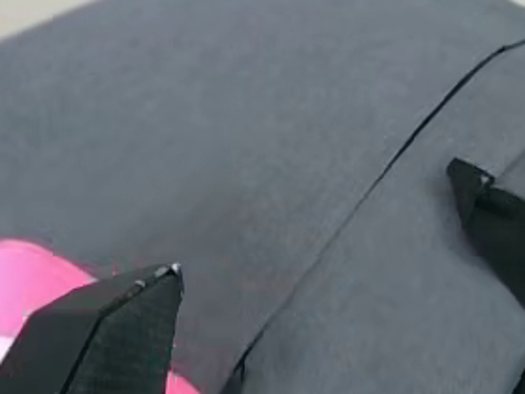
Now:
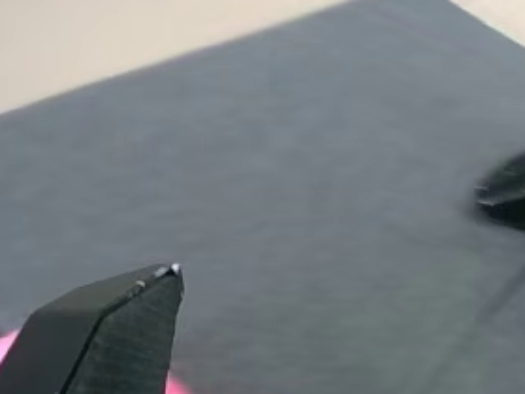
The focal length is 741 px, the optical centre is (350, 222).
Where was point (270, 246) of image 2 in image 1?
[185, 156]
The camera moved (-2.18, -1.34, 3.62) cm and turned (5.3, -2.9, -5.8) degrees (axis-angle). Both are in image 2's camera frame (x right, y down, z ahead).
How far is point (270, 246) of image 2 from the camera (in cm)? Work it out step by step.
Match in image 1: (185, 156)
Lens distortion: small
Corrected for the turn = (185, 156) rotated by (-5.3, 2.9, 5.8) degrees = (229, 211)
Parallax in x = 229 - 270 = -41 px
Pixels from centre = 229 - 350 = -121 px
Depth = (focal length * move right - pixels from centre * move ahead) / parallax = (741 * (-2.18) - (-121) * 3.62) / (-41) = (-1615.38 - (-438.02)) / (-41) = -1177.36 / (-41) = 28.7 cm
